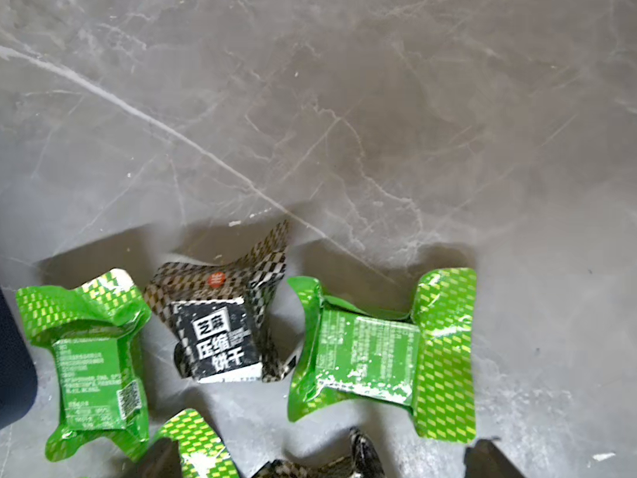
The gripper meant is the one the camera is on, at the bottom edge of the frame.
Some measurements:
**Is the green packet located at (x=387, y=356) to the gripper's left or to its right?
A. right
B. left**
A.

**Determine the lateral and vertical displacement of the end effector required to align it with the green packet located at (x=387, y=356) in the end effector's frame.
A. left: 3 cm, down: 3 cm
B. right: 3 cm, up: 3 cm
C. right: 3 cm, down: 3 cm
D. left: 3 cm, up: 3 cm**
C.

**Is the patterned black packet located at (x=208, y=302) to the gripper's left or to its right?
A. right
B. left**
B.

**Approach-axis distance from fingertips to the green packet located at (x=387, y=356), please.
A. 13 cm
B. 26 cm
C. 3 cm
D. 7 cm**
D.

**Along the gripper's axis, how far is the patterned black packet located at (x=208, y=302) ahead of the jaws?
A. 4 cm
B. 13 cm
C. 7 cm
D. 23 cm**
C.

